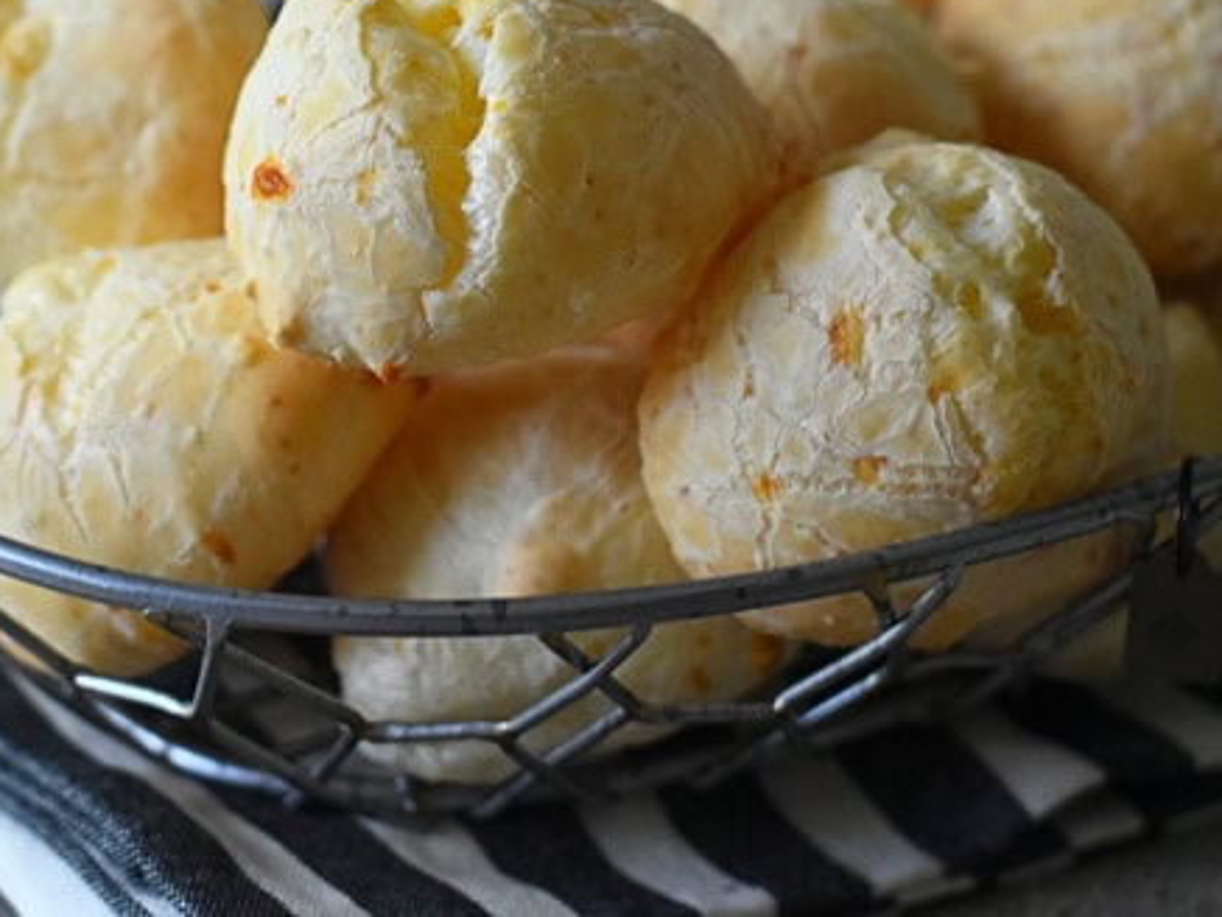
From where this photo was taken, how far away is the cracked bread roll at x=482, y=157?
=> The depth is 32.2 cm.
